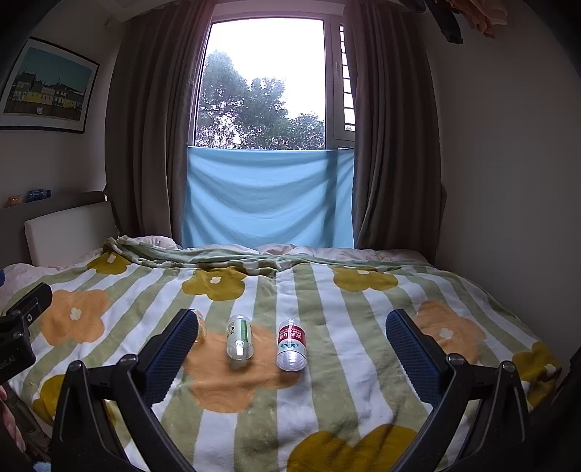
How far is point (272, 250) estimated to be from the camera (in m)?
1.08

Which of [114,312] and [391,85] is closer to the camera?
[114,312]

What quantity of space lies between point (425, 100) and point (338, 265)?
1251 mm

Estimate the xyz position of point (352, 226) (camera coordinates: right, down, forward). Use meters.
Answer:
(0.384, -0.140, 1.377)

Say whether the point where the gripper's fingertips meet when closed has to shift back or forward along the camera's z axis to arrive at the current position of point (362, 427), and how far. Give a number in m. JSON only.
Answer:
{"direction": "forward", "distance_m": 0.142}

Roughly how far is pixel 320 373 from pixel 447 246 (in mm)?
1155

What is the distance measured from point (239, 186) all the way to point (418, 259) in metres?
1.10

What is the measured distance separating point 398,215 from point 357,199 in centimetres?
27.0

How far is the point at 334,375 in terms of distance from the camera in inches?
15.60

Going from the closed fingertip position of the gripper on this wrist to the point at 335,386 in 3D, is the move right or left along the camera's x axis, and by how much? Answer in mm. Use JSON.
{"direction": "right", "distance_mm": 85}

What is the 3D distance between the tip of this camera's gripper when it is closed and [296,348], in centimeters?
32.5

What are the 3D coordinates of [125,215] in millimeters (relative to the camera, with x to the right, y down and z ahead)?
(-980, -193, 1042)

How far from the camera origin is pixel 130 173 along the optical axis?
1009mm

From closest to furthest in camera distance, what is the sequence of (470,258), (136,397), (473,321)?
(136,397), (473,321), (470,258)

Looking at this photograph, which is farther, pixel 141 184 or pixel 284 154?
pixel 284 154

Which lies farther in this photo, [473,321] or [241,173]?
[241,173]

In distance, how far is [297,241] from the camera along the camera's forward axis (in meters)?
1.40

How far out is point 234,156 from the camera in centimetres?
121.7

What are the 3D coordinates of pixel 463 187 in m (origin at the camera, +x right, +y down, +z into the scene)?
(0.949, -0.336, 0.929)

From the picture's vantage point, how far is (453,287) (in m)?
0.64

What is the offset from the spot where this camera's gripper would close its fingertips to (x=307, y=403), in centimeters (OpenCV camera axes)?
(2.8, 24.3, 20.1)

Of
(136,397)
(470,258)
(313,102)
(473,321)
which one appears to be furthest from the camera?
(313,102)

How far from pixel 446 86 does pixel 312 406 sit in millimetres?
1684

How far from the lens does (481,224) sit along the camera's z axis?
0.82 meters

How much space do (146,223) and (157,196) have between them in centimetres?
16.3

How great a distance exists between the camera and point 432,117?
103.3 centimetres

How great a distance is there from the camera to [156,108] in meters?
0.90
